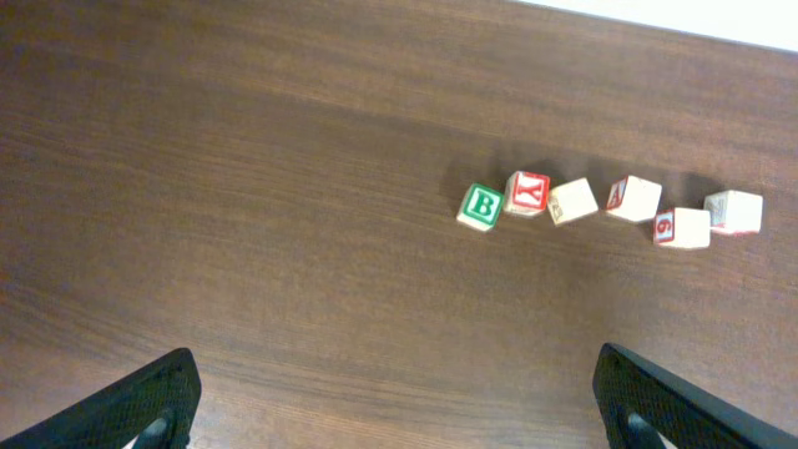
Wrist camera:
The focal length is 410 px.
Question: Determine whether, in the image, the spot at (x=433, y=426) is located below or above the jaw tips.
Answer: below

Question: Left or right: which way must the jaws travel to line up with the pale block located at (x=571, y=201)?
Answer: right

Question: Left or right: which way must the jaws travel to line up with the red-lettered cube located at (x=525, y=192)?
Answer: right

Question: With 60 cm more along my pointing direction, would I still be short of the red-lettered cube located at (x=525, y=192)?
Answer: no

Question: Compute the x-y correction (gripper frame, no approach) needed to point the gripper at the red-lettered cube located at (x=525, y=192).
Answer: 109 mm to the right, 57 mm down

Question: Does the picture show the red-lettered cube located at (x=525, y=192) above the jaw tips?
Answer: yes

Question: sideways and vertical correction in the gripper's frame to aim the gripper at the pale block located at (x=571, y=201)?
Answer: 149 mm to the right, 63 mm down

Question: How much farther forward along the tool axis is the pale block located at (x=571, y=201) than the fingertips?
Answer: 254 mm

